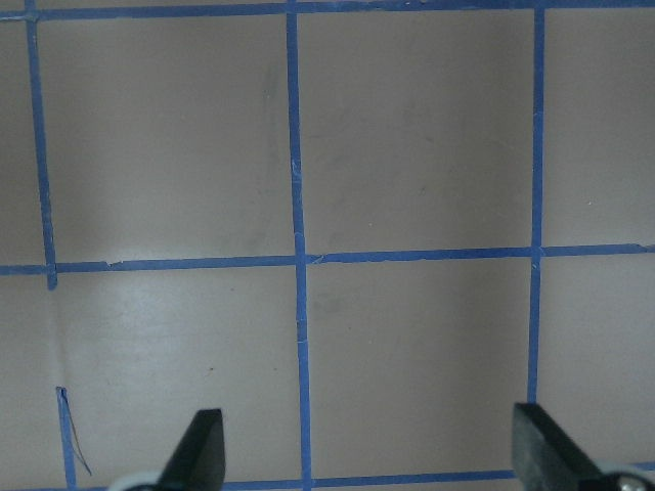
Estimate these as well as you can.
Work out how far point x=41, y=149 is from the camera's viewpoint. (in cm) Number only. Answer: 45.4
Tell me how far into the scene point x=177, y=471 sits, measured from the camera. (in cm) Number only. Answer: 11.1
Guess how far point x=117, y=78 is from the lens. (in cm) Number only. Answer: 45.0
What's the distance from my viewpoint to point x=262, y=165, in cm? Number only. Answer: 46.4
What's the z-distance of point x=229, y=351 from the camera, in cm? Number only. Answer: 48.5
